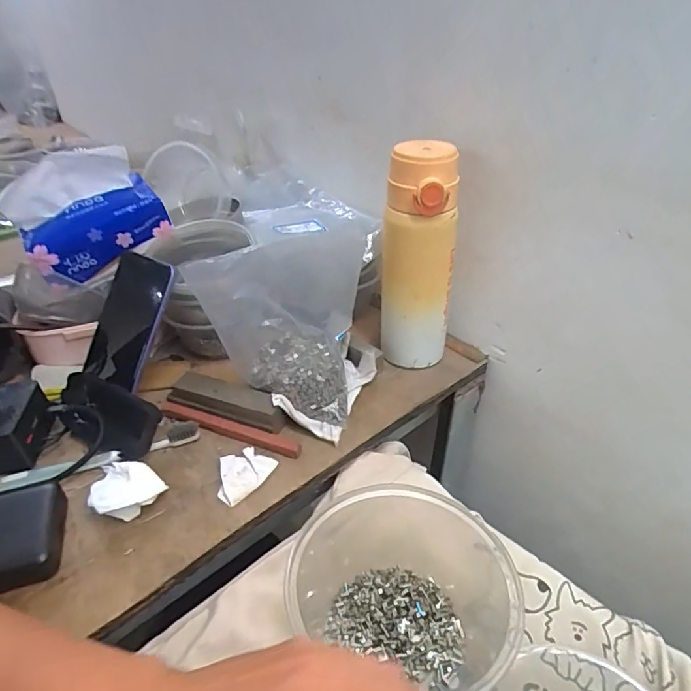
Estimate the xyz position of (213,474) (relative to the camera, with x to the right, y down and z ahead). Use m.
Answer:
(-0.114, 0.112, 0.424)

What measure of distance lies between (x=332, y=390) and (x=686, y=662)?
0.326 m

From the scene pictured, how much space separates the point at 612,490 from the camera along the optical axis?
467mm

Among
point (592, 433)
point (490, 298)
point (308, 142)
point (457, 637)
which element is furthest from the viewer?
point (308, 142)

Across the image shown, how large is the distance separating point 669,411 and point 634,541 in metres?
0.149

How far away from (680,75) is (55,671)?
48.0 centimetres

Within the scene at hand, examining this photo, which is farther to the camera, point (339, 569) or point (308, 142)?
point (308, 142)

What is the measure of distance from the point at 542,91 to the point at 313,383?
0.303 metres

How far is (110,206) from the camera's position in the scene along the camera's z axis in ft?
1.708

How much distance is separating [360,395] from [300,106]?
35.9 centimetres

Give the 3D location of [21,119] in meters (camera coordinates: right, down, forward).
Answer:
(-1.113, -0.777, 1.682)

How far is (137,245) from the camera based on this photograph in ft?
1.771

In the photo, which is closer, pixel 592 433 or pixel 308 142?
pixel 592 433

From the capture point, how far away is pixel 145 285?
52.2 cm

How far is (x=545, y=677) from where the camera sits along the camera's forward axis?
0.330 m

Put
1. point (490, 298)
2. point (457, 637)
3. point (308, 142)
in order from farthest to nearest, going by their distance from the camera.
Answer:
point (308, 142)
point (490, 298)
point (457, 637)

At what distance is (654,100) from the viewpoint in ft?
1.104

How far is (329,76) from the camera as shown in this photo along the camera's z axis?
20.94 inches

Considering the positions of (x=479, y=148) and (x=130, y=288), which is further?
(x=130, y=288)

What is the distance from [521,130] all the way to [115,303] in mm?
455

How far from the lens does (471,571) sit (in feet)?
1.262

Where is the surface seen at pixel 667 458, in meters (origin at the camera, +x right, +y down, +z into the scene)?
(0.279, 0.098, 0.426)

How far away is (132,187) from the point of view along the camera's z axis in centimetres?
54.1
